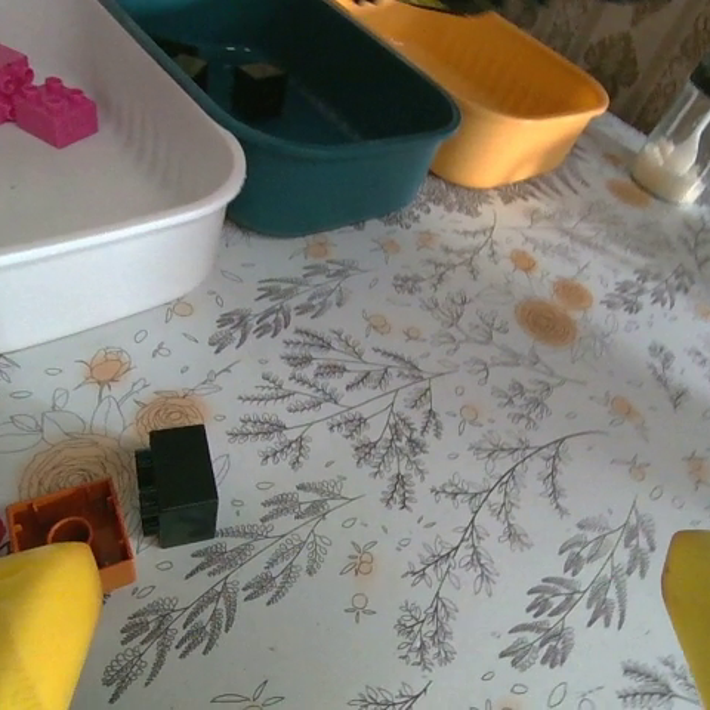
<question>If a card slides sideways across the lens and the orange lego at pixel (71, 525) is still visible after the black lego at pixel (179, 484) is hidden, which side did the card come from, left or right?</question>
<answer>right</answer>
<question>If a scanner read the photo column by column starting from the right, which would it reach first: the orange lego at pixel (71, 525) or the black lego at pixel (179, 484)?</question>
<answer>the black lego</answer>
